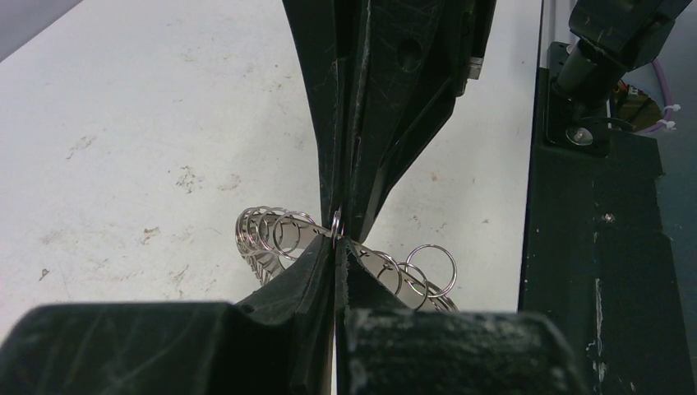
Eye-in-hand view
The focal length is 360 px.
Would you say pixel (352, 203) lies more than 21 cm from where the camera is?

no

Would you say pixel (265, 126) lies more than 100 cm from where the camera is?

no

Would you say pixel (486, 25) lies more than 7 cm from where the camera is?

yes

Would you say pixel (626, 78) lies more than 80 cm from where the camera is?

no

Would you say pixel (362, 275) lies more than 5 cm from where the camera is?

yes

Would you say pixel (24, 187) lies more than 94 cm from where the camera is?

no

